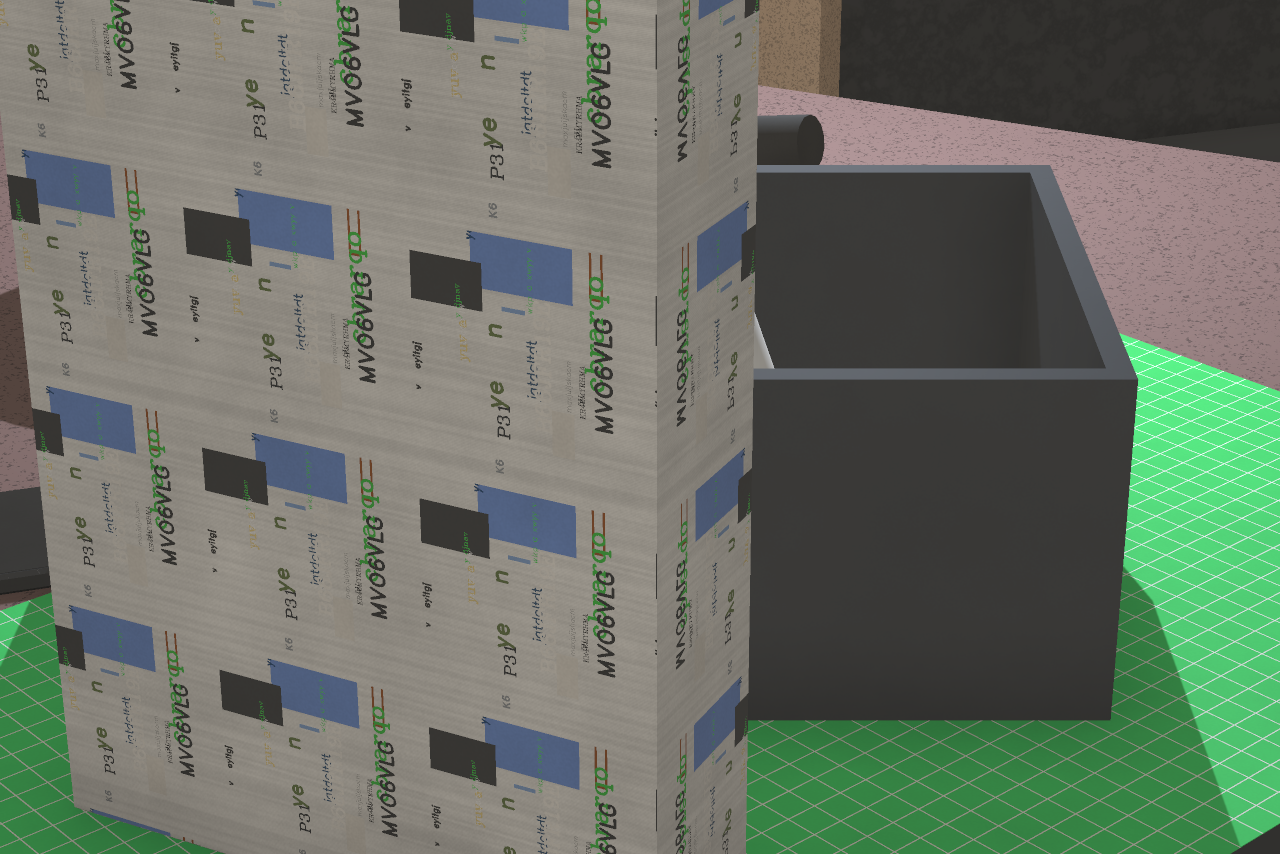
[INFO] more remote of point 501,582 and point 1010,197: Point 1010,197.
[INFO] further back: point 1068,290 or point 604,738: Point 1068,290.
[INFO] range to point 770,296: 100.8cm.
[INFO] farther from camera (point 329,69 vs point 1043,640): Point 1043,640.
